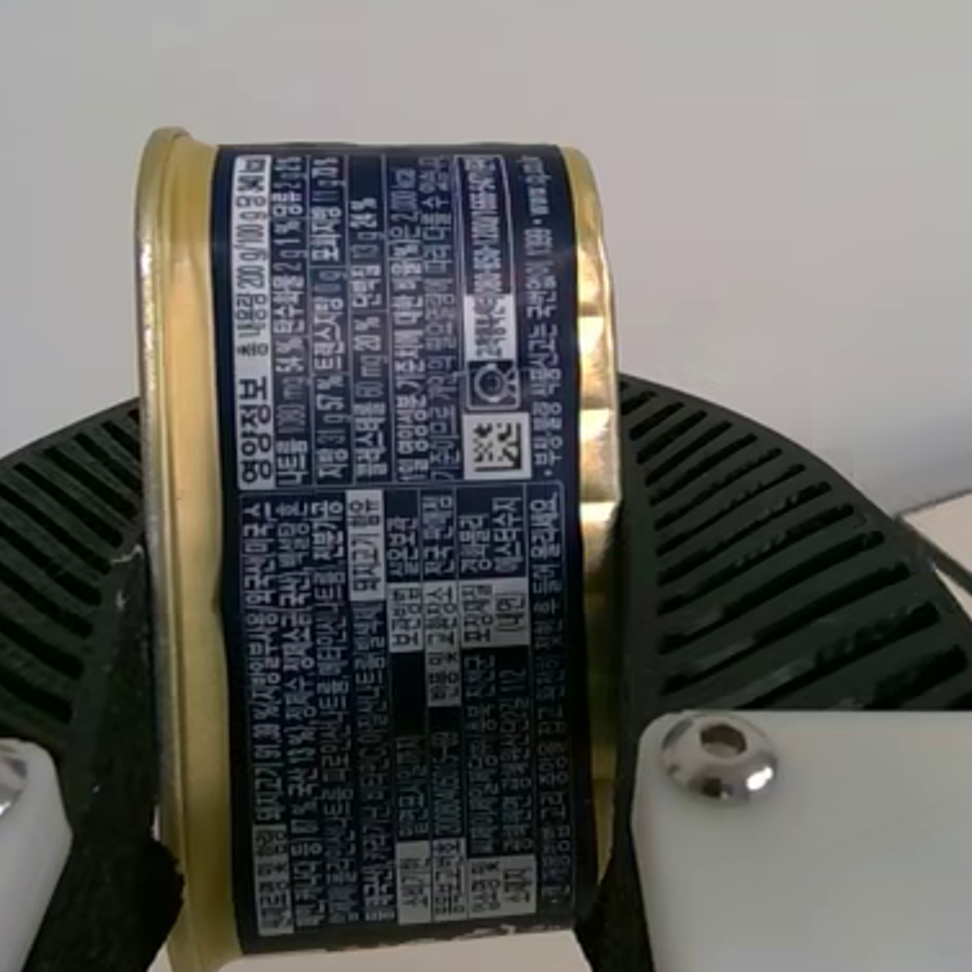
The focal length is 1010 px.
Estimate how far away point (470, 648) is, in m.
0.101
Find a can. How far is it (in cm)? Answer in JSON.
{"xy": [375, 323], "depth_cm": 10.0}
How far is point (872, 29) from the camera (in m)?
0.462
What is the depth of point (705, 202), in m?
0.473
